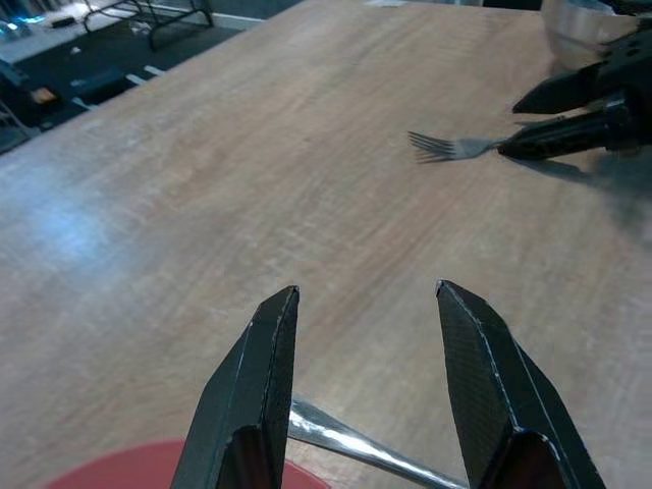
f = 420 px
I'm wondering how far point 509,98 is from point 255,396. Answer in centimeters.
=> It comes to 34.4 cm.
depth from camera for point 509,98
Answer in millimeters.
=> About 336 mm from the camera.
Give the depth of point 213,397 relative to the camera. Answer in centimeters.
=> 7.0 cm or so.
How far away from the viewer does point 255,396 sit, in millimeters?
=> Close to 67 mm.
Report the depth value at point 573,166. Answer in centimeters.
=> Its depth is about 26.5 cm.
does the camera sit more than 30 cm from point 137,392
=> no
